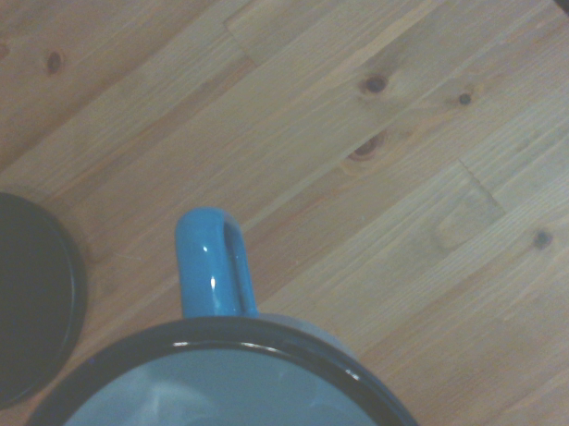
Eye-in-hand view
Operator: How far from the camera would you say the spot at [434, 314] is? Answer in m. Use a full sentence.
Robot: From the viewpoint of this photo, the spot at [434, 314] is 0.360 meters away.
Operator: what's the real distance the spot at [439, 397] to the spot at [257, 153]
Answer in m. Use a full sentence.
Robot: A string stretched from the spot at [439, 397] to the spot at [257, 153] would measure 0.201 meters.
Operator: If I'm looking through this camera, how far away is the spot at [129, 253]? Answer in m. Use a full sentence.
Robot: From the lens, the spot at [129, 253] is about 0.401 meters away.
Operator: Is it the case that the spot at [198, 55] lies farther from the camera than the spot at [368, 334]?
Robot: yes
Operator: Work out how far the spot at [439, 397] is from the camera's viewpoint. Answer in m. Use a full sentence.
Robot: The camera sees the spot at [439, 397] at a depth of 0.351 meters.
